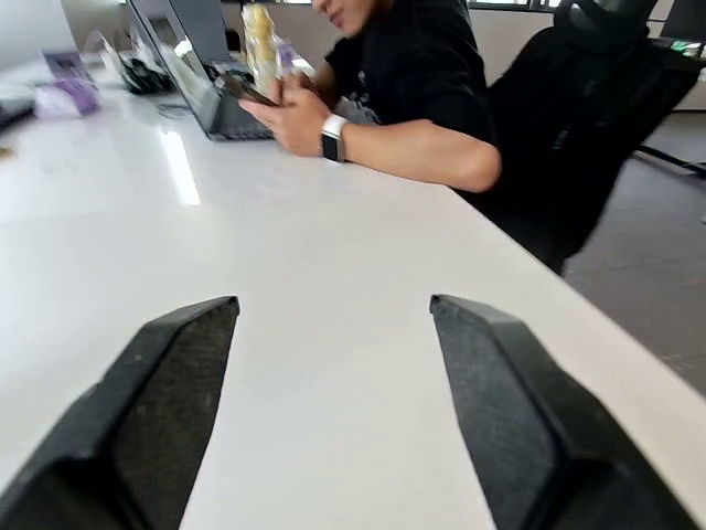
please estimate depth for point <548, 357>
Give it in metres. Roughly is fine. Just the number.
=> 0.06
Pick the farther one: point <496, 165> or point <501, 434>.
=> point <496, 165>
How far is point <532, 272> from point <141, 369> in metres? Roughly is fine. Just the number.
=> 0.33
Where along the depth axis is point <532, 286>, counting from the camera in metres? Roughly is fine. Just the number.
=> 0.30
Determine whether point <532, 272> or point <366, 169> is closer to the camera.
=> point <532, 272>
